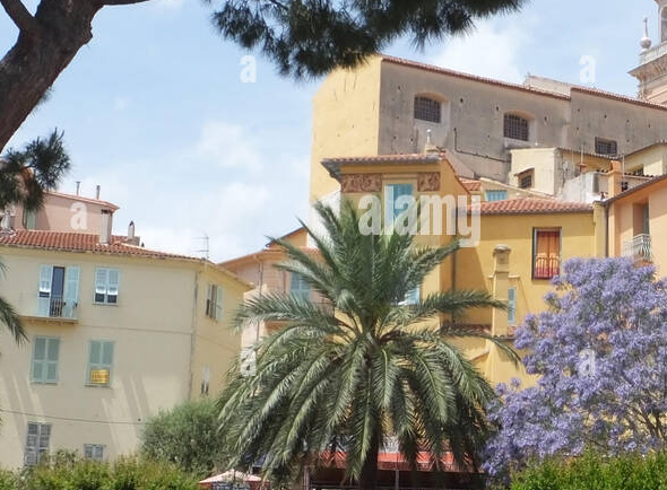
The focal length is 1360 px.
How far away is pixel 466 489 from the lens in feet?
103

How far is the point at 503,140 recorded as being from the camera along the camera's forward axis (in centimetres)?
6002

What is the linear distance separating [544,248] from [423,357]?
20.7 metres

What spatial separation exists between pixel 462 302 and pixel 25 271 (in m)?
25.5

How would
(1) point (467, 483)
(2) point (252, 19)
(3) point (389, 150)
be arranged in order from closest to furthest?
(2) point (252, 19) < (1) point (467, 483) < (3) point (389, 150)

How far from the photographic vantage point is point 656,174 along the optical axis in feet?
155

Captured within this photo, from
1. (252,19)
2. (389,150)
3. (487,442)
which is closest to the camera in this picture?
(252,19)

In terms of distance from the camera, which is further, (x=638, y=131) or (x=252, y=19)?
(x=638, y=131)

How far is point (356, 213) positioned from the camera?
28.5m

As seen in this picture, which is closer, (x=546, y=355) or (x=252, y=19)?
(x=252, y=19)

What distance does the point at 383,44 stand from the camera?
1400 cm

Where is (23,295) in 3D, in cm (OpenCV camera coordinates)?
(-1098, 180, 4893)

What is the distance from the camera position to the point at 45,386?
48.0 meters

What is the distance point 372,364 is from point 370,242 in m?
2.67

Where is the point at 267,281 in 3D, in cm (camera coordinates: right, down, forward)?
(-287, 161, 5950)

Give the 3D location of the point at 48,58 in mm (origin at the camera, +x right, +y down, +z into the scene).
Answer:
(-2344, -1540, 11382)

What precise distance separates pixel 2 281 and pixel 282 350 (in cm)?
2429

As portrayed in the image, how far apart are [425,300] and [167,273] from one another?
2330 cm

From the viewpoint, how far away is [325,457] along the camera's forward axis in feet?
89.5

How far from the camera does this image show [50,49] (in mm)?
11398

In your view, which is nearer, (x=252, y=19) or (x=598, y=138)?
(x=252, y=19)

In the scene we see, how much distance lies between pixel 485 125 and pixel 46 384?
22749 millimetres

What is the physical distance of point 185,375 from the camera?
4926 cm
